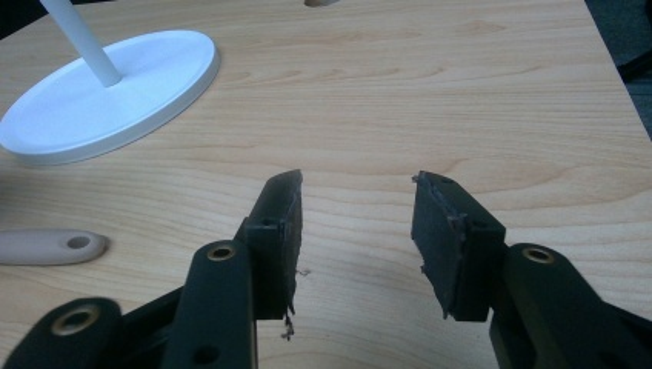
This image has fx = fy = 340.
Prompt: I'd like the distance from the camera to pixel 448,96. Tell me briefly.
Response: Somewhere near 23.2 cm.

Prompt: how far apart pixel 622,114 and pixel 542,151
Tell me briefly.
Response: 5.5 cm

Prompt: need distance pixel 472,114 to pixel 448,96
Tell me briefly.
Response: About 2.6 cm, straight-line.

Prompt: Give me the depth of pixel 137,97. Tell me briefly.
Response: I'd say 29.5 cm.

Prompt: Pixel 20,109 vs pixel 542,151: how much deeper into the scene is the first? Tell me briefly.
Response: Pixel 20,109 is farther by 14.0 cm.

